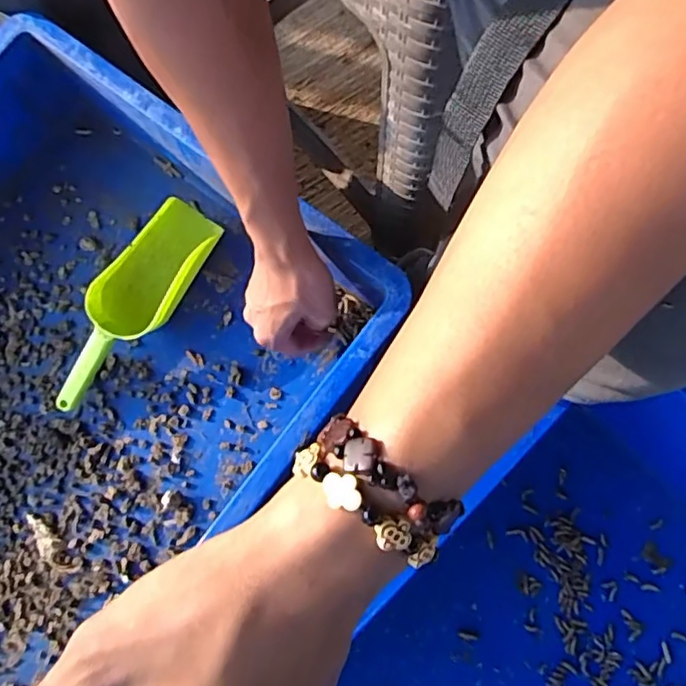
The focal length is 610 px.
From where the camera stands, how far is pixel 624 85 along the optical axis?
0.570 ft

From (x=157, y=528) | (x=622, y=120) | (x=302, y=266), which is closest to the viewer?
(x=622, y=120)

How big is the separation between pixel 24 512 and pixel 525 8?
601mm

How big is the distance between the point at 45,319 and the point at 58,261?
2.47 inches

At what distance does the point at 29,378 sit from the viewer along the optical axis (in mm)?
618

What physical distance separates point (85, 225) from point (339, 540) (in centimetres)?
57.2

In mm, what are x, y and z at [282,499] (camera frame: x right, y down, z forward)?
(-18, 47, 183)

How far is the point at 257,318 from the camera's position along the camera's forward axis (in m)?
0.512

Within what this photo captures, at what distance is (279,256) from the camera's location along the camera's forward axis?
46.0 centimetres

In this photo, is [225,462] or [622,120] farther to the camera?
[225,462]

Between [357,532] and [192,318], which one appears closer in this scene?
[357,532]

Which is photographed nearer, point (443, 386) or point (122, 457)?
point (443, 386)

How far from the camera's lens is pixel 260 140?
1.272 ft

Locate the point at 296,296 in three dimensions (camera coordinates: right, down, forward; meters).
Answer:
(-0.037, -0.037, 0.486)

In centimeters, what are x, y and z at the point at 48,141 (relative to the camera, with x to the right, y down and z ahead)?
(-31.8, -21.7, 65.5)

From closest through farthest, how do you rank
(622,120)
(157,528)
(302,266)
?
(622,120) < (302,266) < (157,528)

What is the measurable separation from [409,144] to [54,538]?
501 mm

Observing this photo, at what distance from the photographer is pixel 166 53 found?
0.325m

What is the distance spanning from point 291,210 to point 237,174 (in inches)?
2.11

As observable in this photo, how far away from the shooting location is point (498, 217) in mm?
187

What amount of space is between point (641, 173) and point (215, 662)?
0.592ft

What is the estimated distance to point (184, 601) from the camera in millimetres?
174

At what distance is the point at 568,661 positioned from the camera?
0.605 metres
